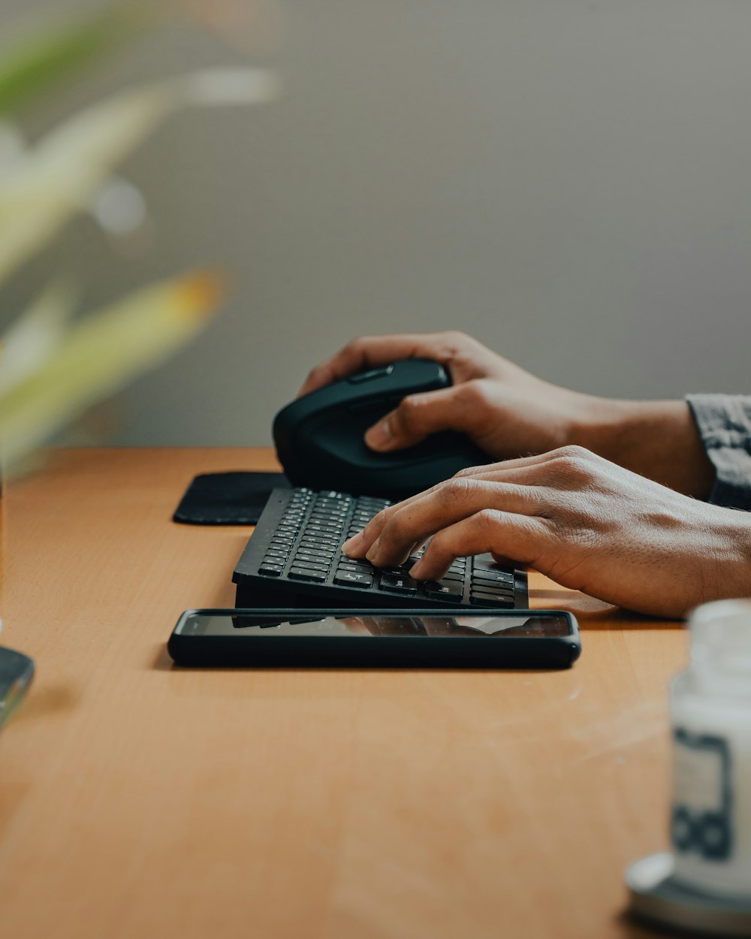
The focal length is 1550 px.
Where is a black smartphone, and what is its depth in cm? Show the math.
Position in the image: (375, 638)
Endpoints: (170, 638), (578, 638)
Span in pixels = 578 - 170 = 408 px
Actual span ≈ 15.4 cm
Distance = focal length · actual span / span in pixels = 1550 · 15.4 / 408 = 58.5 cm
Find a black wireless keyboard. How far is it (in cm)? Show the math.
Position in the image: (345, 581)
Endpoints: (248, 544), (528, 598)
Span in pixels = √((528 - 248)² + (598 - 544)²) = 285 px
Actual span ≈ 12.0 cm
Distance = focal length · actual span / span in pixels = 1550 · 12.0 / 285 = 65.3 cm
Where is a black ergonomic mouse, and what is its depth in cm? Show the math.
Position in the image: (345, 424)
Endpoints: (275, 439), (484, 451)
Span in pixels = √((484 - 275)² + (451 - 439)²) = 209 px
Actual span ≈ 10.8 cm
Distance = focal length · actual span / span in pixels = 1550 · 10.8 / 209 = 80.1 cm
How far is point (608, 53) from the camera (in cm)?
96.4
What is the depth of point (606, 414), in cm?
86.0
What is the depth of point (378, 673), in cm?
58.2
